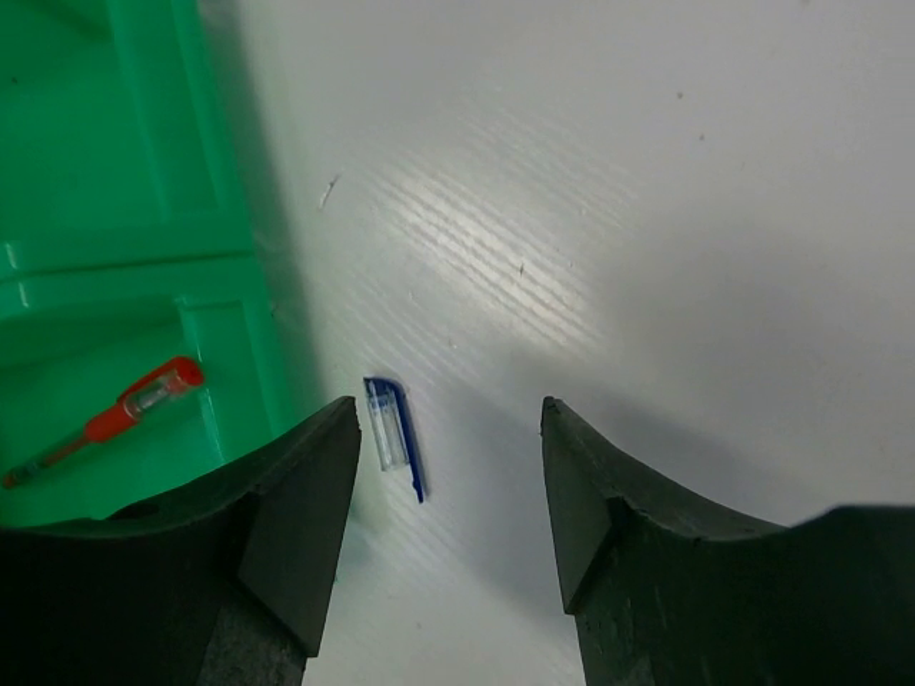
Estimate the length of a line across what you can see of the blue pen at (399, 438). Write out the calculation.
Physical size: about 1.5 cm
Edges: (377, 444), (413, 435)
Size in pixels = sqrt((413 - 377)^2 + (444 - 435)^2) = 37 px
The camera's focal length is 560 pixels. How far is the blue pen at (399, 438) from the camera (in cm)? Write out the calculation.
Distance from the camera = focal length * physical size / size in pixels = 560 * 1.5 / 37 = 22.7 cm
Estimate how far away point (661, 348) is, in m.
0.19
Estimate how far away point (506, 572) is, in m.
0.20
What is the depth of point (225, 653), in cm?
7.3
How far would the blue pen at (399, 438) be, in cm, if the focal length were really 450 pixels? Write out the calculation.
Distance from the camera = focal length * physical size / size in pixels = 450 * 1.5 / 37 = 18.2 cm
